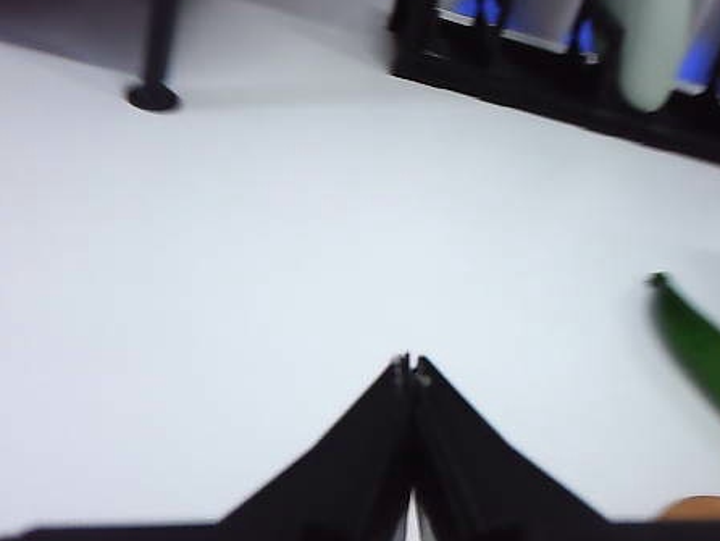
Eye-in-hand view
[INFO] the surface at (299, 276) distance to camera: 323 mm.
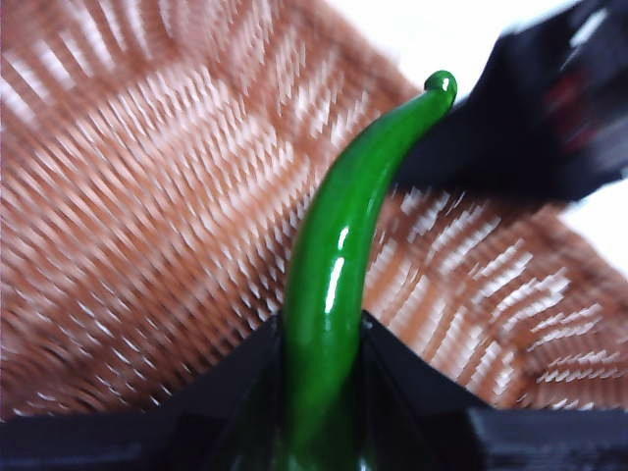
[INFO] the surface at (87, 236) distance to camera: 186 mm.
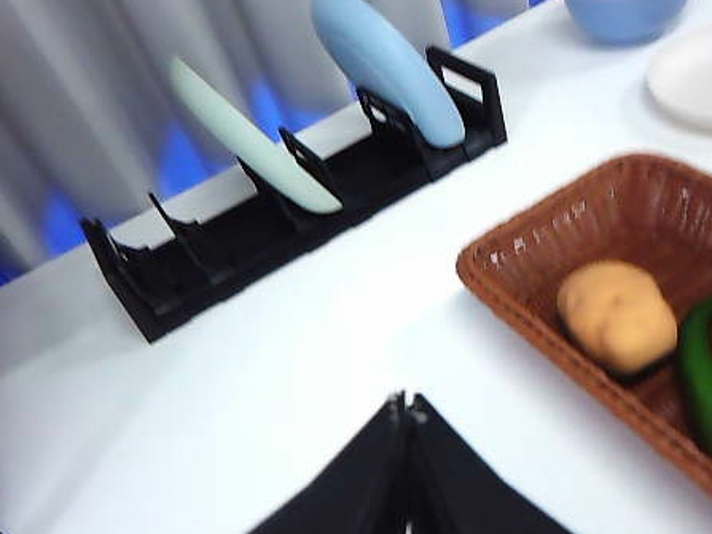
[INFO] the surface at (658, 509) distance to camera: 406 mm.
